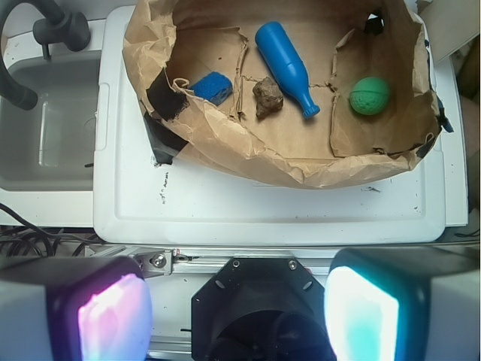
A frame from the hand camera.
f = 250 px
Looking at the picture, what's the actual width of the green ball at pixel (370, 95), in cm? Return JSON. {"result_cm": 4.0}
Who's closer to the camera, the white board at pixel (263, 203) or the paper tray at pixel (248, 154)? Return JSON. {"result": "paper tray"}
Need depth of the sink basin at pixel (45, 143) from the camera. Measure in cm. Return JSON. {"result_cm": 36.0}
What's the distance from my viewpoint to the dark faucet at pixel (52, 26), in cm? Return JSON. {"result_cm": 27.5}
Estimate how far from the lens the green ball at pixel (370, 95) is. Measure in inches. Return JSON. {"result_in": 9.6}
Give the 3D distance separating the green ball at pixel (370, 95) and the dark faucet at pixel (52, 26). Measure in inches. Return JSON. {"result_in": 14.7}
